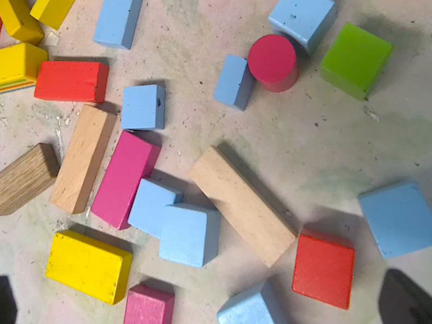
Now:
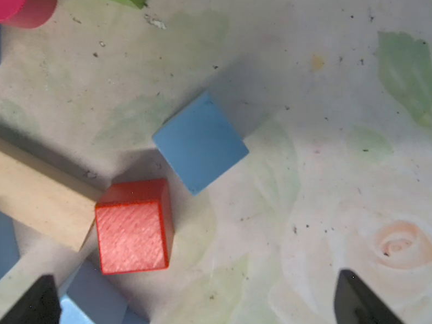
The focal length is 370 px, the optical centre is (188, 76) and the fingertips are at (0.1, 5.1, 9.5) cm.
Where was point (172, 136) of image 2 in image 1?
[376, 206]
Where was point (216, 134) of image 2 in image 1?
[417, 217]
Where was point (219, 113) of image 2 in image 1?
[423, 202]
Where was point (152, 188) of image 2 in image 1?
[343, 242]
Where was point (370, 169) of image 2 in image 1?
out of view
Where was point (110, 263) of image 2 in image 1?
[300, 285]
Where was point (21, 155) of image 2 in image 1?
[245, 178]
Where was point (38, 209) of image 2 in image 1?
[248, 222]
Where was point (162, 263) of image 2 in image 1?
[342, 305]
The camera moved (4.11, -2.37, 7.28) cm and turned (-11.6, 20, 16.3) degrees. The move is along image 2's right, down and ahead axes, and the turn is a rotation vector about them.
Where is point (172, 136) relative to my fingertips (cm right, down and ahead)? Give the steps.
In image 1: (376, 206)
Lens distortion: small
Corrected for the turn = (376, 206) rotated by (11.6, -20, -16.3) degrees = (245, 85)
Shift in x = 245 - 172 = 73 px
Pixels from centre = 245 - 188 = 57 px
Depth = (focal length * move right - pixels from centre * move ahead) / shift = (370 * 4.11 - 57 * 7.28) / 73 = (1520.7 - 414.96) / 73 = 1105.74 / 73 = 15.1 cm
Right of the camera ≈ -0.6 cm
Down from the camera ≈ 2.3 cm
Offset = (right, down, depth) - fingertips = (-0.6, 2.3, 15.1) - (0.1, 5.1, 9.5) = (-0.7, -2.8, 5.6) cm
Between the fingers? no
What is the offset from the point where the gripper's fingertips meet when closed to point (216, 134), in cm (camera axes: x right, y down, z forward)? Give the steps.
In image 1: (417, 217)
Lens distortion: small
Corrected for the turn = (417, 217) rotated by (11.6, -20, -16.3) degrees = (276, 83)
Shift in x = 276 - 216 = 60 px
Pixels from centre = 276 - 188 = 88 px
Depth = (focal length * move right - pixels from centre * move ahead) / shift = (370 * 4.11 - 88 * 7.28) / 60 = (1520.7 - 640.64) / 60 = 880.06 / 60 = 14.7 cm
Right of the camera ≈ 1.1 cm
Down from the camera ≈ 2.1 cm
Offset = (right, down, depth) - fingertips = (1.1, 2.1, 14.7) - (0.1, 5.1, 9.5) = (1.0, -3.0, 5.2) cm
Between the fingers? no
